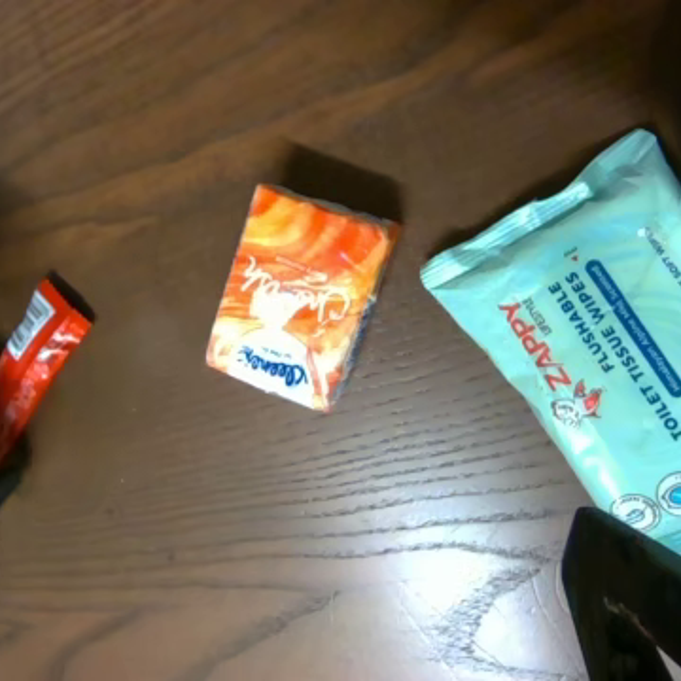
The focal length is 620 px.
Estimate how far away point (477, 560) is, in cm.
24.4
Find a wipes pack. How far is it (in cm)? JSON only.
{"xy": [655, 381], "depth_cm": 19.0}
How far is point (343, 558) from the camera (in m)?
0.266
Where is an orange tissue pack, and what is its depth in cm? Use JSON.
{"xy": [299, 299], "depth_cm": 22.1}
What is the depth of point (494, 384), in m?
0.231
